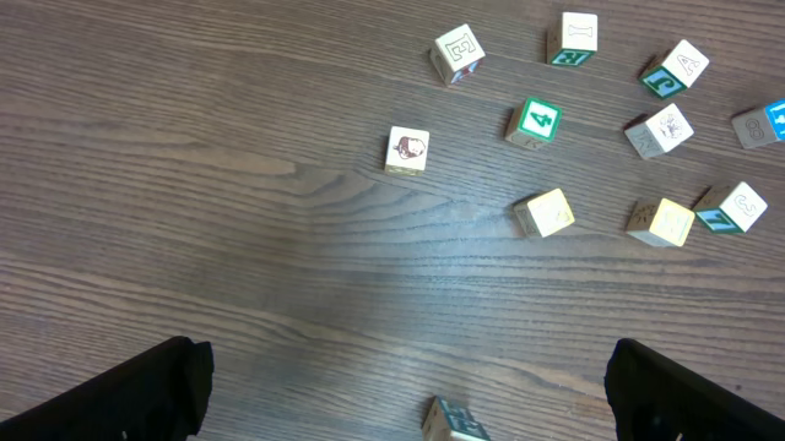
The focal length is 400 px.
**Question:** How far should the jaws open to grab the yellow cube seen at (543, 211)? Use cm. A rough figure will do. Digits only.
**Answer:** 4

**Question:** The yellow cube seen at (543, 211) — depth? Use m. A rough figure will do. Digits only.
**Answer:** 0.31

